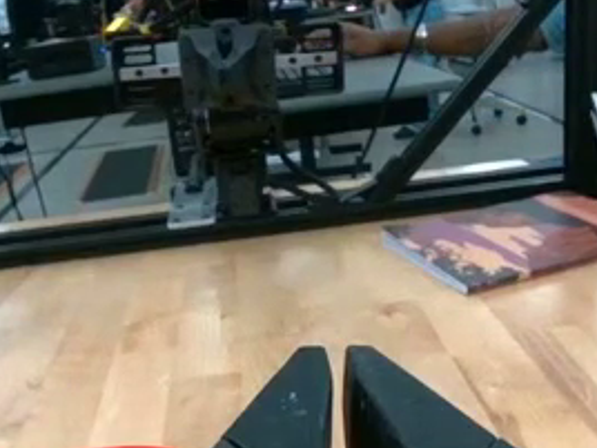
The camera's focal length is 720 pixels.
1. How far off is the surface at (x=477, y=444) from whoever took this picture, in mm?
73 mm
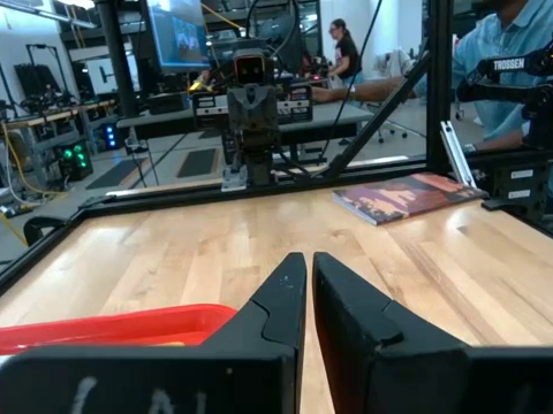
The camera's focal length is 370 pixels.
2. How far off is the surface at (x=392, y=143) from whoever took this picture, in mm?
4266 mm
